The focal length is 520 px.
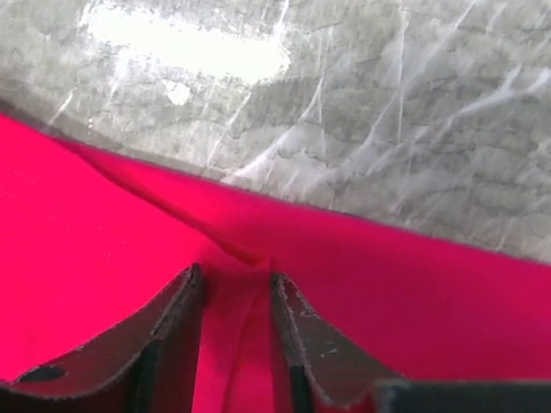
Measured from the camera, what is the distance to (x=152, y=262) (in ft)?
0.52

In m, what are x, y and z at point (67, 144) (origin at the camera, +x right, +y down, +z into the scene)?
(-0.063, -0.019, 0.154)

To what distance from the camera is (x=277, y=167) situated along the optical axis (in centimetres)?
15.9

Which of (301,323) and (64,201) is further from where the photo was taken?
(64,201)

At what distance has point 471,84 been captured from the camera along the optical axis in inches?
5.95

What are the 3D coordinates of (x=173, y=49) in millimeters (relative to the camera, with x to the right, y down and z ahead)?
(-30, -47, 153)

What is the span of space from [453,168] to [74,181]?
0.11 meters

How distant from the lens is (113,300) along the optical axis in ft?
0.52

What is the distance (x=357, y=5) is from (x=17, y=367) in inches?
6.15

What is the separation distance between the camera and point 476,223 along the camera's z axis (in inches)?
6.26

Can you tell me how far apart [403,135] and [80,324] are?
0.12 m

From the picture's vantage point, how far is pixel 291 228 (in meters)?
0.15

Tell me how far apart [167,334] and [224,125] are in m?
0.08

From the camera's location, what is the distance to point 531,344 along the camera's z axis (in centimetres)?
15.7

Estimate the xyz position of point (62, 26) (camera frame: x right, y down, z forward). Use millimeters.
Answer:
(-65, -54, 154)

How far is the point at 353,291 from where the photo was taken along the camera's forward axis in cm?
15.8

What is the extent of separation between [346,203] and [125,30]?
85mm

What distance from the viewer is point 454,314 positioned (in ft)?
0.52

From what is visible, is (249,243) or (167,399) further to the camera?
(249,243)

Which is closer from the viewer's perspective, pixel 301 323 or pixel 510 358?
pixel 301 323
